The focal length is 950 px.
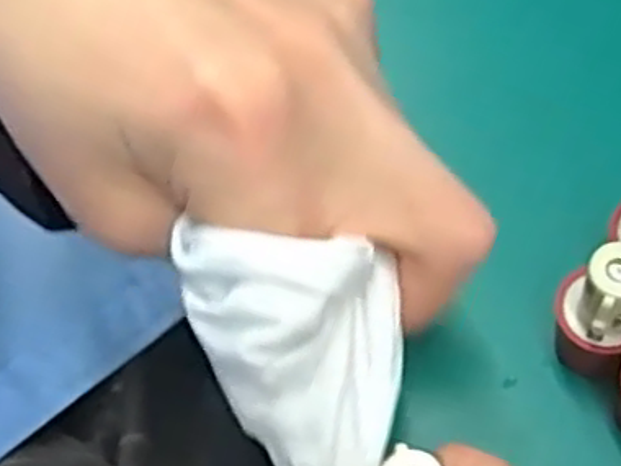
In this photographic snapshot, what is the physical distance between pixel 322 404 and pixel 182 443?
164 mm

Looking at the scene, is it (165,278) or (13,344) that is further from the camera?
(165,278)

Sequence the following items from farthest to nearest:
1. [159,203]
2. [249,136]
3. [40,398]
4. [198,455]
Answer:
[198,455] > [40,398] > [159,203] > [249,136]

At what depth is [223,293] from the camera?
0.19m

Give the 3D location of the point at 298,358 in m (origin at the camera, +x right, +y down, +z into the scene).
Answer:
(-0.002, 0.025, 0.191)

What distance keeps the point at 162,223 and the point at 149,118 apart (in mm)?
26

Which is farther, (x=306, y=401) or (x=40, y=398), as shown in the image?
(x=40, y=398)

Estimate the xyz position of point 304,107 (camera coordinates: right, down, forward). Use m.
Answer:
(-0.001, -0.024, 0.192)

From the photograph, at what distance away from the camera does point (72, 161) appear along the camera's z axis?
210mm

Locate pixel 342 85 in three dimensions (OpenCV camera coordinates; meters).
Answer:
(0.007, -0.030, 0.199)

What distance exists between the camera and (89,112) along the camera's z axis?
0.20 metres

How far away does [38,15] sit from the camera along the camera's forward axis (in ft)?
0.69

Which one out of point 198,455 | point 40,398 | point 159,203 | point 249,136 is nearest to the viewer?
point 249,136

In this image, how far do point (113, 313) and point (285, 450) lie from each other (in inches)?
7.00

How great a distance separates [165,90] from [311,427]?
72 mm

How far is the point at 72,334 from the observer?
345 millimetres

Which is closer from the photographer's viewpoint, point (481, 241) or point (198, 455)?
point (481, 241)

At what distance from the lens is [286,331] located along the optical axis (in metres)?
0.19

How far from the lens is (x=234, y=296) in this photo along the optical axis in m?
0.19

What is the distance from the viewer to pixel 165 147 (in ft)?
0.62

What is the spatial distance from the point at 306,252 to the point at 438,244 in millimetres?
34

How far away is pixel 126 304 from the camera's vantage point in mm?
368
